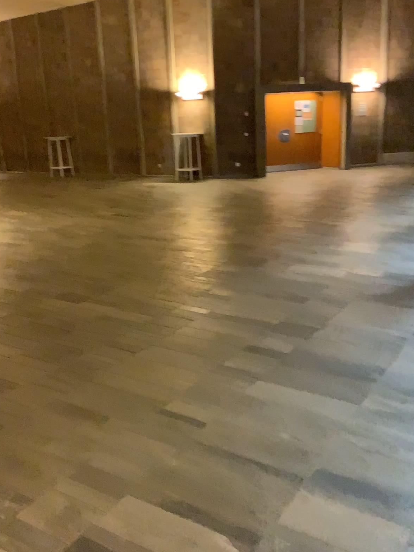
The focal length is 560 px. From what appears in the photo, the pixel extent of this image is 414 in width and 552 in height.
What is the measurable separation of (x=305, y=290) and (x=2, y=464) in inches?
119

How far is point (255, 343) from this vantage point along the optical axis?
12.6ft

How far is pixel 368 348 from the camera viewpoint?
12.1 feet

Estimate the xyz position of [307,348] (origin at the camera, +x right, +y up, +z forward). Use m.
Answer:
(0.67, -0.48, 3.72)

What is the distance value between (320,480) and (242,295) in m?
2.51

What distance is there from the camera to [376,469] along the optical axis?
245 centimetres

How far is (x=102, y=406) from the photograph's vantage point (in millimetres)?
3065

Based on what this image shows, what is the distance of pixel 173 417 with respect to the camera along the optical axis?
2.94 meters

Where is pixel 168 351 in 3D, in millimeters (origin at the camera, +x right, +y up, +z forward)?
(-260, -505, 3766)

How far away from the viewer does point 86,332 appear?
13.5 ft

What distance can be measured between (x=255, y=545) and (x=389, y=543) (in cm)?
48

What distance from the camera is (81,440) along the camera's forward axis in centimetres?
274

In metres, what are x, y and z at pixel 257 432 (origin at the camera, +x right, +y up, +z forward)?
(0.25, -0.77, 2.77)

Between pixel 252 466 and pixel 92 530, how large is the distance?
74 cm

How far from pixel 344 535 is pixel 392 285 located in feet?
10.5

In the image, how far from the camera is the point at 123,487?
240 cm

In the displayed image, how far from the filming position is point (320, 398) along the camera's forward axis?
3.07 m
